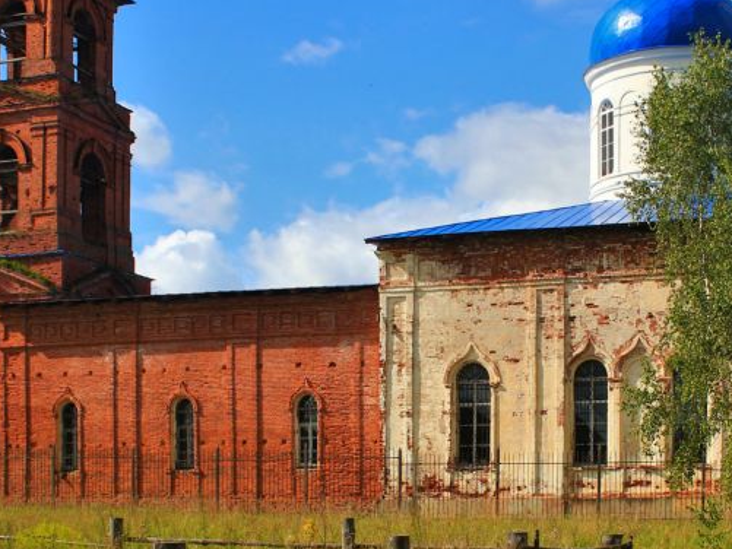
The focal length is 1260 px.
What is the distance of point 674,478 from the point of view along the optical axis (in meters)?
15.7

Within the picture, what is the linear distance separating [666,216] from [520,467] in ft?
30.4

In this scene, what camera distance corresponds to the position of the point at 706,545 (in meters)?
15.8

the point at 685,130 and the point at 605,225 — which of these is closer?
the point at 685,130

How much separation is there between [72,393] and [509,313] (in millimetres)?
11345

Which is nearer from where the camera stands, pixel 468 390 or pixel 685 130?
pixel 685 130

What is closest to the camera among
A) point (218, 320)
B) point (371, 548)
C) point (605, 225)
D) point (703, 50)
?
point (371, 548)

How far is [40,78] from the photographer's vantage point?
32.8 meters

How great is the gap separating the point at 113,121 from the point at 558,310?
15449 mm

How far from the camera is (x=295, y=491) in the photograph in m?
27.1

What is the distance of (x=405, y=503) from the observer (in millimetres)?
25187

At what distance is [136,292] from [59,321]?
432cm

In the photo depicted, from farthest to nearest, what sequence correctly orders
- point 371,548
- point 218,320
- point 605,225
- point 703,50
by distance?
point 218,320, point 605,225, point 703,50, point 371,548

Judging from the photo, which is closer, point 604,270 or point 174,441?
point 604,270

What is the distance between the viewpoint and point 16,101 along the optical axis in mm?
32960

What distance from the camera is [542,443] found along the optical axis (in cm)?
2444

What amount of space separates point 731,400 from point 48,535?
8.43 metres

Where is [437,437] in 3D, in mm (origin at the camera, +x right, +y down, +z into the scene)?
(1450, 3288, 25260)

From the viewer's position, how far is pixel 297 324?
27614 millimetres

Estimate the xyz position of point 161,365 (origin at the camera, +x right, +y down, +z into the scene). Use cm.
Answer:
(-467, 210, 2913)

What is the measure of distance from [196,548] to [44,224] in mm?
18747

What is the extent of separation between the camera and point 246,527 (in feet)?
59.3

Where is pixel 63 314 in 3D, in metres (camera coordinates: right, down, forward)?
(-7.16, 0.96, 30.34)
